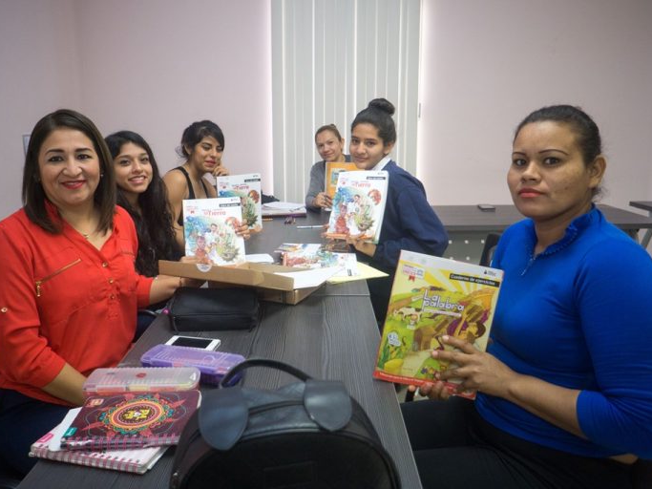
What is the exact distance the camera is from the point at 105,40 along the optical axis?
4549 mm

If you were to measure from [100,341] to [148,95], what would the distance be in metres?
3.77

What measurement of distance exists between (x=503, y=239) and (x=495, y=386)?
509 millimetres

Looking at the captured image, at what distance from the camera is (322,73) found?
183 inches

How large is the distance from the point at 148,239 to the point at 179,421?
63.1 inches

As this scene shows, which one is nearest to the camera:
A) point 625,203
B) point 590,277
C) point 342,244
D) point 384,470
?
point 384,470

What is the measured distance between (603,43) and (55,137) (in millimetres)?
5060

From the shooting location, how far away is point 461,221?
10.9 ft

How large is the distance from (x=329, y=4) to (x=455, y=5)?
122 centimetres

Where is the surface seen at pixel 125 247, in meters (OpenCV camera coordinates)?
(-0.70, 0.01, 1.67)

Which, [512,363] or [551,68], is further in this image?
[551,68]

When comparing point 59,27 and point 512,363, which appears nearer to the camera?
point 512,363

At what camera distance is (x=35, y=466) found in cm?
83

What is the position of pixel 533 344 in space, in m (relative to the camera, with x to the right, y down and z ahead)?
(0.48, 0.23, 1.11)

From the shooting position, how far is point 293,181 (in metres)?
4.86

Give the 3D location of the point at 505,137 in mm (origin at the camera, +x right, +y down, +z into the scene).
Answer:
(1827, -1093, 4846)

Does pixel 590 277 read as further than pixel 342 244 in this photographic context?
No

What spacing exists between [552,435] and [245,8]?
15.0 ft

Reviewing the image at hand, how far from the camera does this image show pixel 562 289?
3.50 ft

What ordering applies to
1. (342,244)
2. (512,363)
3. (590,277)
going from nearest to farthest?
1. (590,277)
2. (512,363)
3. (342,244)

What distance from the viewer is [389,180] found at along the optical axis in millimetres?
2256

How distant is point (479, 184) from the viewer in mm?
4971

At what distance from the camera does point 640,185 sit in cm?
500
